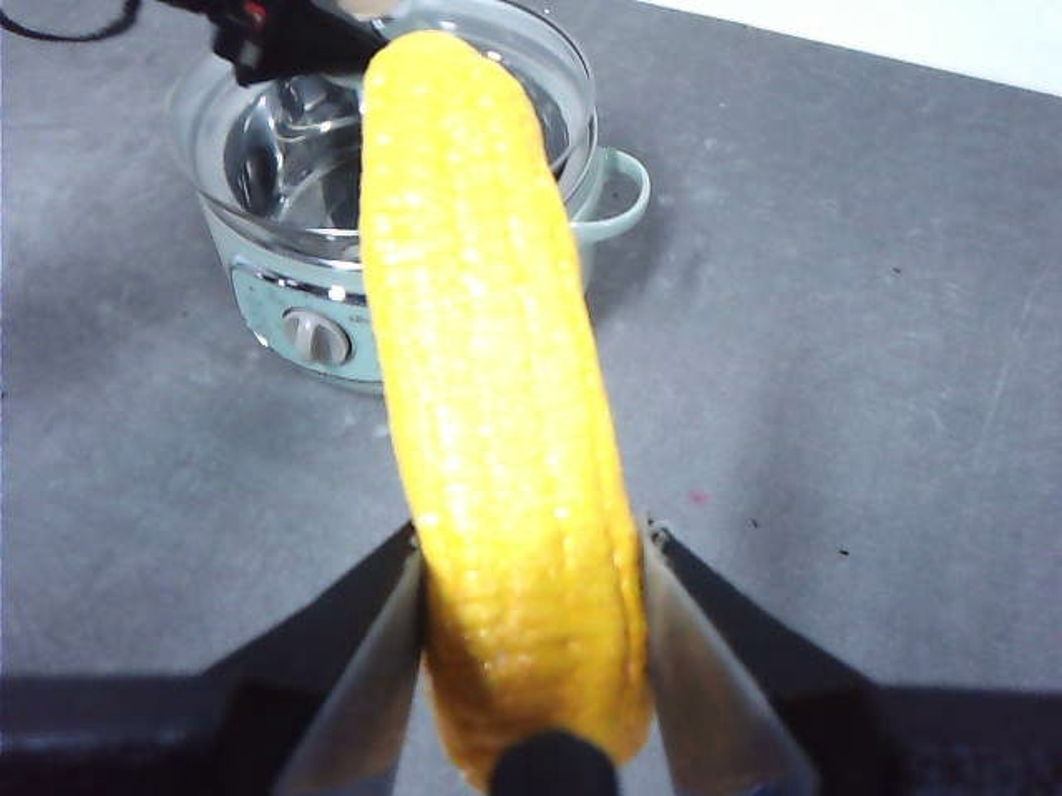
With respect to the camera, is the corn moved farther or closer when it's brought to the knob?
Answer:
Farther.
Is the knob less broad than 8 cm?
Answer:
Yes.
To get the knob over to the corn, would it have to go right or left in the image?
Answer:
Right.
